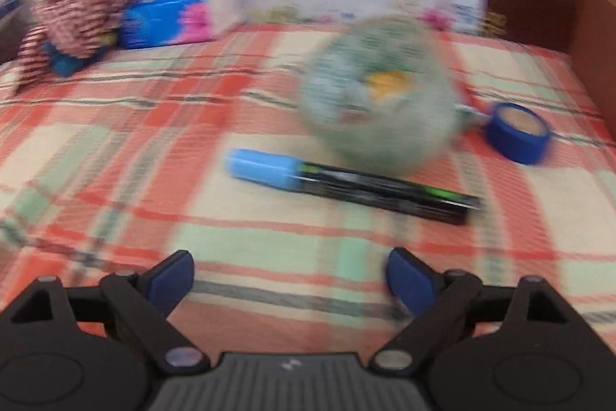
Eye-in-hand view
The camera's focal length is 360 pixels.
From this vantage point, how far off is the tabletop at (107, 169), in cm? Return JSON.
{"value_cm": 21.1}
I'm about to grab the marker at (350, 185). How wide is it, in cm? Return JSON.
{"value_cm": 1.6}
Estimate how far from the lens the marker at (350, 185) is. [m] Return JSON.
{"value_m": 0.181}
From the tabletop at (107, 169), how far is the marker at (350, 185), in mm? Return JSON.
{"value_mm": 154}
